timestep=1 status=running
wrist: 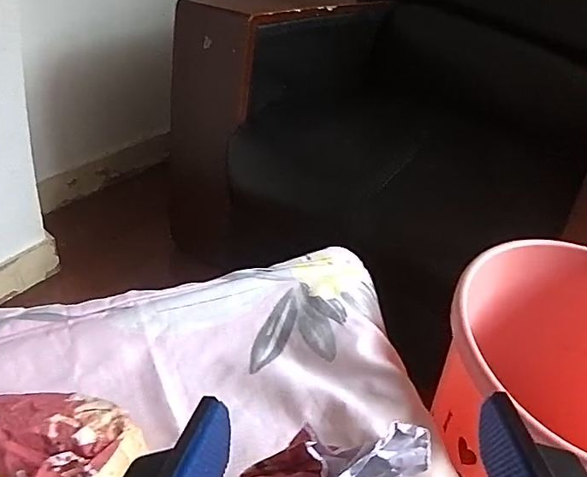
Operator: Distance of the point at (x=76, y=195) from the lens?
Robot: about 127.1cm
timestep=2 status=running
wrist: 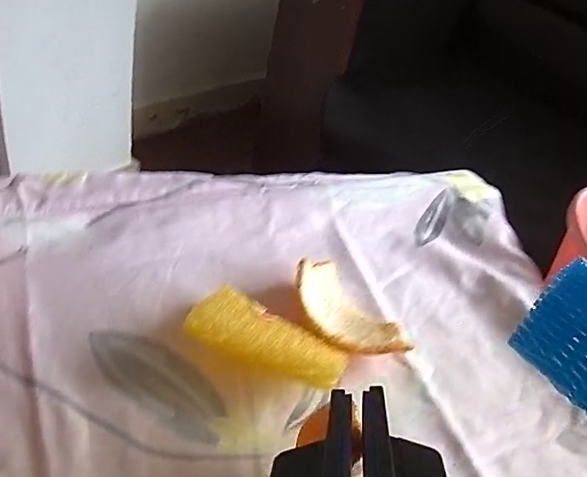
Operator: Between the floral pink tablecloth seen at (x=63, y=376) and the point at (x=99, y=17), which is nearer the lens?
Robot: the floral pink tablecloth seen at (x=63, y=376)
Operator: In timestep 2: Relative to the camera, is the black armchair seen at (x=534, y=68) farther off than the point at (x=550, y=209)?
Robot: yes
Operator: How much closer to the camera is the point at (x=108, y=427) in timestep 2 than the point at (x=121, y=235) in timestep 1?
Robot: 94.4cm
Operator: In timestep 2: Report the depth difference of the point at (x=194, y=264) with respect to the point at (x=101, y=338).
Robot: about 5.2cm
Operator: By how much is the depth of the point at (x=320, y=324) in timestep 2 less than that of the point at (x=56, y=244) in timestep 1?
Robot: 84.1cm
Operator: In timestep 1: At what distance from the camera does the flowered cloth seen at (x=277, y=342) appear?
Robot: about 32.0cm
